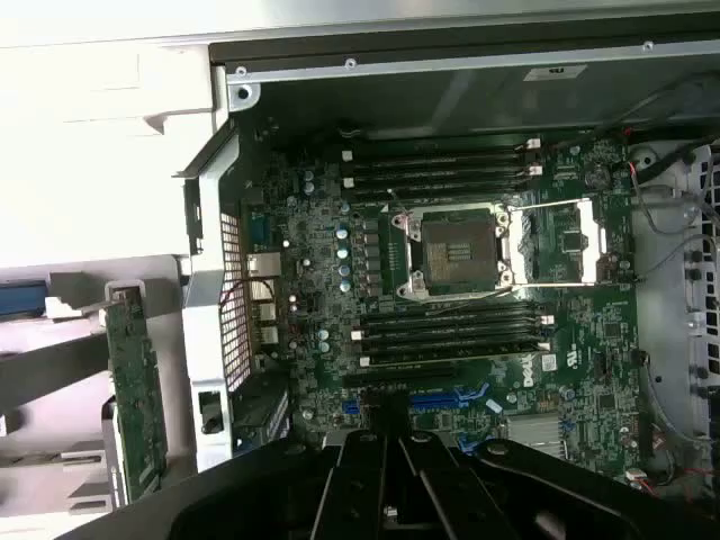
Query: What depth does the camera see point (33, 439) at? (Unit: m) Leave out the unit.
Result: 0.364
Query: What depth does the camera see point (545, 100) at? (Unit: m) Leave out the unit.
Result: 0.285
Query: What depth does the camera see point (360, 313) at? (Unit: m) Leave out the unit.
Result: 0.352
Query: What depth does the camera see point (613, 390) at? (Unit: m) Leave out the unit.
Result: 0.356
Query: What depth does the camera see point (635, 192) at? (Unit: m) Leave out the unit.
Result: 0.353
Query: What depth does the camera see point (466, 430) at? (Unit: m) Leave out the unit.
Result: 0.357
